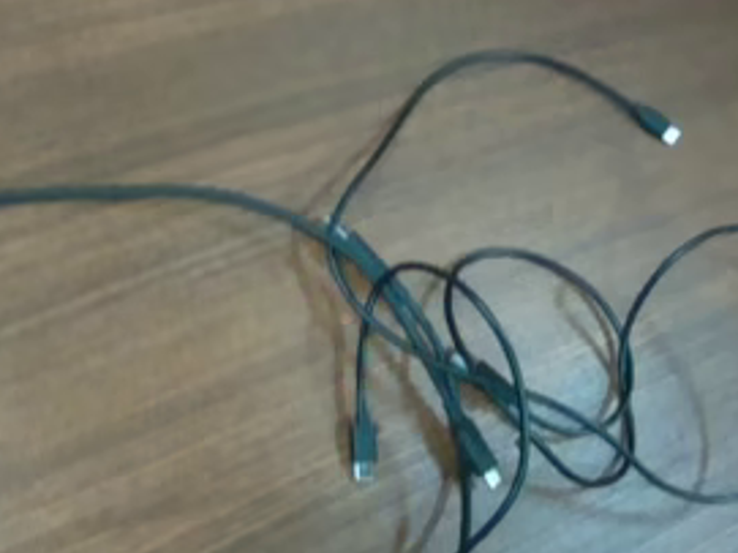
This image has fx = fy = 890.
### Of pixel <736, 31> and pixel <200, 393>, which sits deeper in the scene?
pixel <736, 31>

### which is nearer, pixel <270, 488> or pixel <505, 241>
pixel <270, 488>

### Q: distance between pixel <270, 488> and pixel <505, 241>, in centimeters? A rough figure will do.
17

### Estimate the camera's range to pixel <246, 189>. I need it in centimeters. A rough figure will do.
38

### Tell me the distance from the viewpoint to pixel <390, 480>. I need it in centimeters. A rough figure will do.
36

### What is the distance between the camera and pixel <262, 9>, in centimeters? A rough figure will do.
41

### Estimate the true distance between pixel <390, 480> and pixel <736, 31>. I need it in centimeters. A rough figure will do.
35

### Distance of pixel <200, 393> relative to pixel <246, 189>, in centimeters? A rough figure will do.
9

